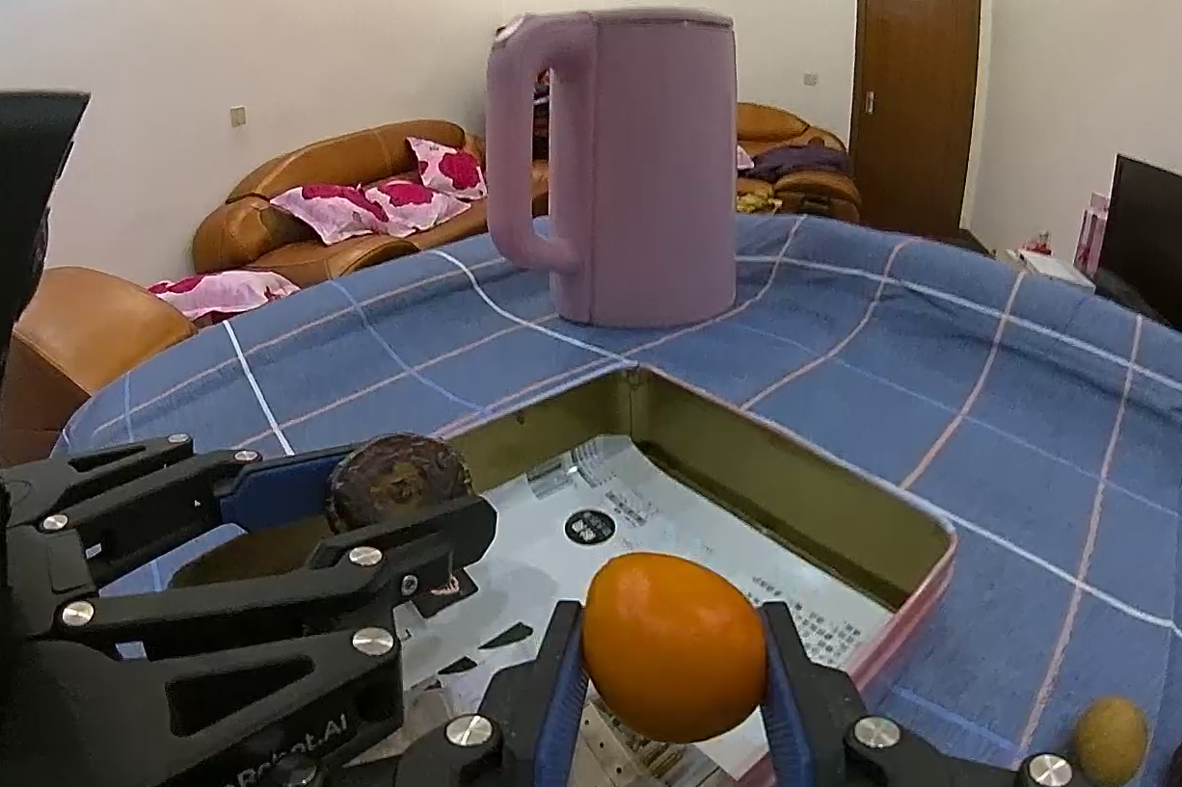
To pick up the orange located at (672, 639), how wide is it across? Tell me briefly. It measures about 1.3in.
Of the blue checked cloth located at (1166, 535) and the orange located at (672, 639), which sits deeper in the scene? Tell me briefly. The blue checked cloth is more distant.
